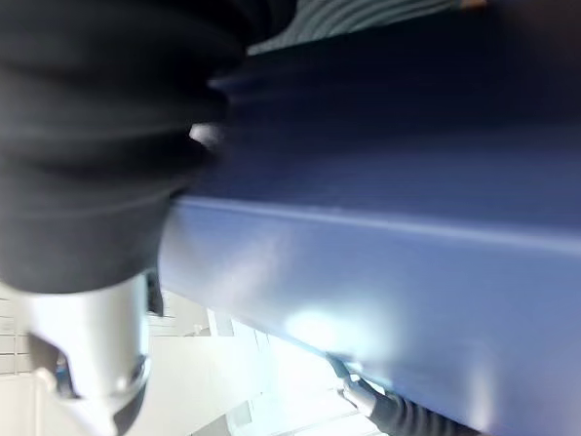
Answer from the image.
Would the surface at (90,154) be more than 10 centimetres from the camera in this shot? No.
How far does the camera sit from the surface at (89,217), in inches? About 3.1 inches.
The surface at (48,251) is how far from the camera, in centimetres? About 8.5 centimetres.
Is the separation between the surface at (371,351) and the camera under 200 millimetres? Yes.
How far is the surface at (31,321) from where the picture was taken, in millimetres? About 110 millimetres.
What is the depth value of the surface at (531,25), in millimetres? About 73 millimetres.
